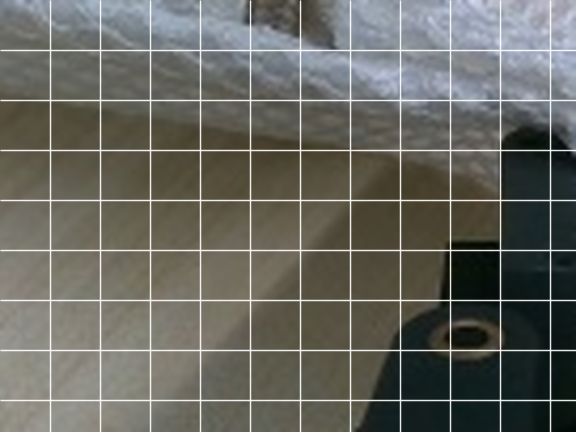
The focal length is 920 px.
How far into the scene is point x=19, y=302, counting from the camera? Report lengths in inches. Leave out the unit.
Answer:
4.9
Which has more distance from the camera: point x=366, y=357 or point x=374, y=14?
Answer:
point x=366, y=357
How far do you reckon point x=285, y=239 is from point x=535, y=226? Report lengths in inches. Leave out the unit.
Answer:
2.1
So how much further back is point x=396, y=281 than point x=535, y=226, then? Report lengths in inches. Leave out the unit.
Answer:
1.9
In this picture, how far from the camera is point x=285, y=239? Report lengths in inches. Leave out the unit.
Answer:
5.0
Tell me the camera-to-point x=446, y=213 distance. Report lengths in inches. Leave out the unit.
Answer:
4.6
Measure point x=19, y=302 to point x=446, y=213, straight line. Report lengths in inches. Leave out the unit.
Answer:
2.1
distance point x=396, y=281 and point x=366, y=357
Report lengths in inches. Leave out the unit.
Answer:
0.4
